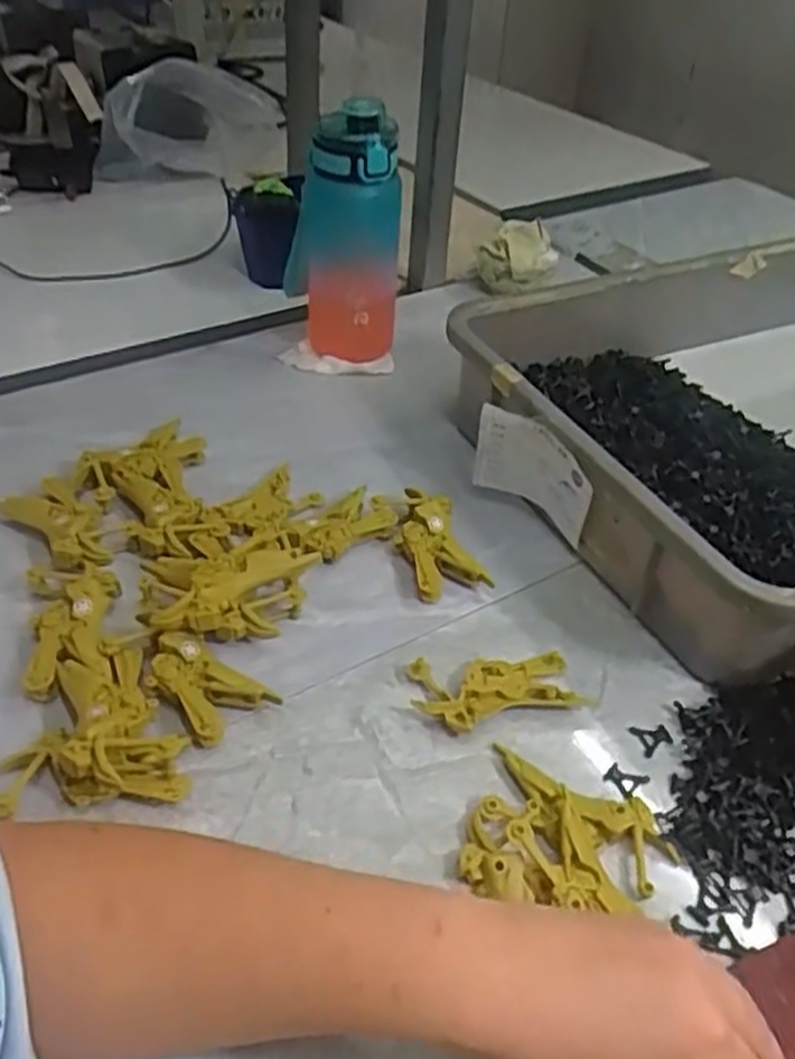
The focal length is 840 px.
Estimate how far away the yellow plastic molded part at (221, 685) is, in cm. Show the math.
Opposite edges: (162, 634), (262, 705)
Actual size ≈ 7.0 cm
Size in the image = √((262 − 162)² + (705 − 634)²) = 123 px
Depth = focal length × actual size / size in the image = 840 × 7.0 / 123 = 47.8 cm
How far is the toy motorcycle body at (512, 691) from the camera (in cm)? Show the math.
Opposite edges: (416, 709), (595, 700)
Actual size ≈ 10.7 cm
Size in the image = √((595 − 416)² + (709 − 700)²) = 179 px
Depth = focal length × actual size / size in the image = 840 × 10.7 / 179 = 50.2 cm
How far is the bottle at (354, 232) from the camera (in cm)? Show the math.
Opposite edges: (358, 99), (350, 365)
Actual size ≈ 23.1 cm
Size in the image = √((358 − 350)² + (365 − 99)²) = 266 px
Depth = focal length × actual size / size in the image = 840 × 23.1 / 266 = 72.9 cm
